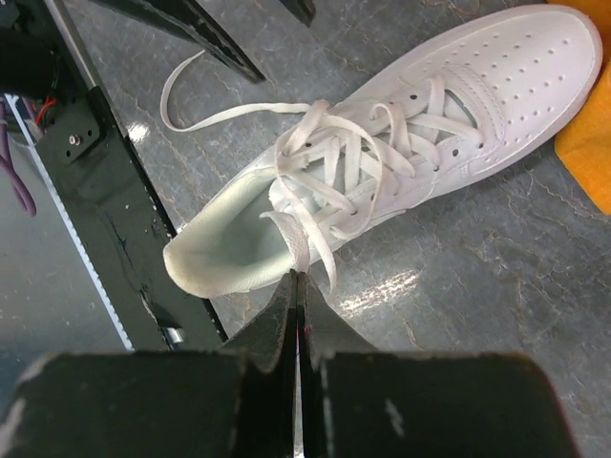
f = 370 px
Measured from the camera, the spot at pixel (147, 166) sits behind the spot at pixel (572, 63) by 18.1 cm.
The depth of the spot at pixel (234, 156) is 33.5 cm.
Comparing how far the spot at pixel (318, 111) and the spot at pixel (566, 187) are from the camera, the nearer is the spot at pixel (318, 111).
